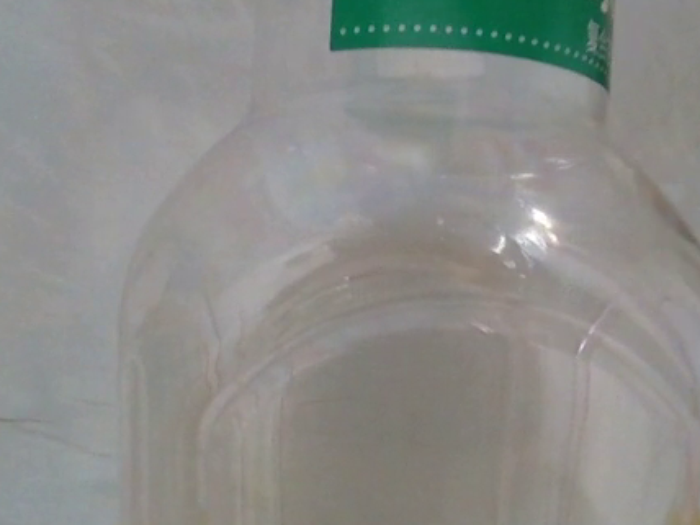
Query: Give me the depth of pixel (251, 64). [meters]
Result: 0.150 m
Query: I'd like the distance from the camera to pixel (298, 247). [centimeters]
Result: 14.5 cm
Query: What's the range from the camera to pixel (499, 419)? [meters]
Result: 0.134 m
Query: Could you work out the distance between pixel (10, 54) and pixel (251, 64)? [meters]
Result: 0.055 m
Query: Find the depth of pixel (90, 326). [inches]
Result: 5.7 in
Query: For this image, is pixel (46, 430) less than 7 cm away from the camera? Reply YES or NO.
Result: NO
